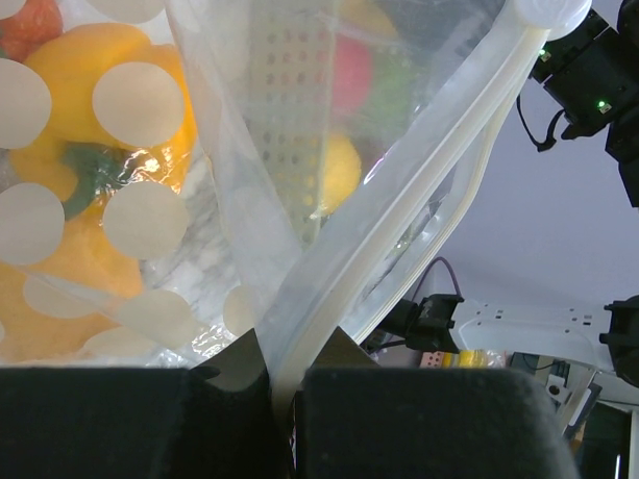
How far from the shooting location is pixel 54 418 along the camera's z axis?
31 millimetres

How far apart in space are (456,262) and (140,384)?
964 mm

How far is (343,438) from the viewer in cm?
2.9

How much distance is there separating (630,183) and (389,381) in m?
0.374

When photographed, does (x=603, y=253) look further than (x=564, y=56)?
Yes

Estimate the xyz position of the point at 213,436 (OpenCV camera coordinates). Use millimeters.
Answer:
(-11, 20, 41)

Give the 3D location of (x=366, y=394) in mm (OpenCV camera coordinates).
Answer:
(4, 12, 32)

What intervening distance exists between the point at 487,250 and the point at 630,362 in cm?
46.2

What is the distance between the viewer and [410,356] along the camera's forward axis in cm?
88.5

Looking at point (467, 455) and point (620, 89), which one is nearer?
point (467, 455)

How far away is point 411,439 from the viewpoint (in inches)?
1.15

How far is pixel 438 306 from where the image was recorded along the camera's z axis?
0.631 m

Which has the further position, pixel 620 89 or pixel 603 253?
pixel 603 253

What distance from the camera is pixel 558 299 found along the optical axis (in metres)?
0.844

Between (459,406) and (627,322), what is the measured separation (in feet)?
1.769

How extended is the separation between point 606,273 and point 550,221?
0.143 meters

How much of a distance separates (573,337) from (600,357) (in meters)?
0.033

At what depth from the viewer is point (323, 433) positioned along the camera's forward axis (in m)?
0.030

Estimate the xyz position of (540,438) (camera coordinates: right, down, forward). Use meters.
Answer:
(0.016, 0.015, 0.029)

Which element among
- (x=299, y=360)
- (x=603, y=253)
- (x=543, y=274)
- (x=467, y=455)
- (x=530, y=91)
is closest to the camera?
(x=467, y=455)

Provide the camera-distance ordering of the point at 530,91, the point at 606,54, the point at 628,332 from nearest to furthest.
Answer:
the point at 606,54 < the point at 628,332 < the point at 530,91

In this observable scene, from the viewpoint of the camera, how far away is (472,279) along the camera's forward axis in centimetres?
93.8

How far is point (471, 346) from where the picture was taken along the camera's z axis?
1.917 feet
